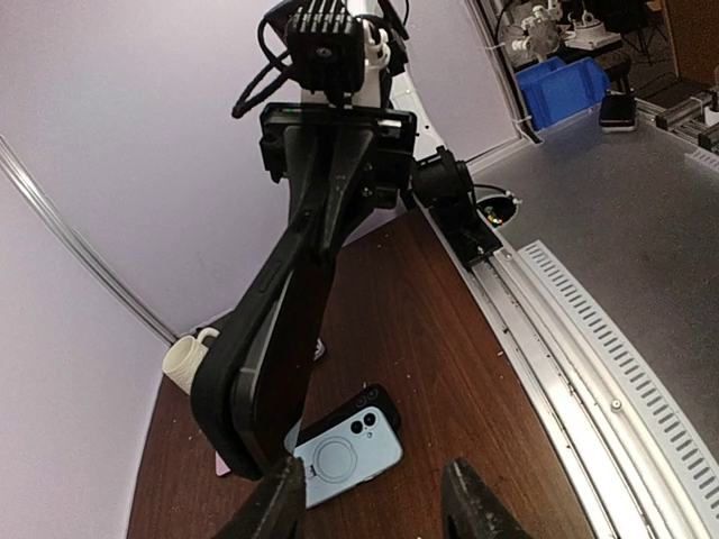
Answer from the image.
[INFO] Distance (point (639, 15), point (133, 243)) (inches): 164.4
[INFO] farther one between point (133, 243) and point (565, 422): point (133, 243)
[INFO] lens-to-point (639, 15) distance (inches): 90.1
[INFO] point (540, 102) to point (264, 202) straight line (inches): 24.9
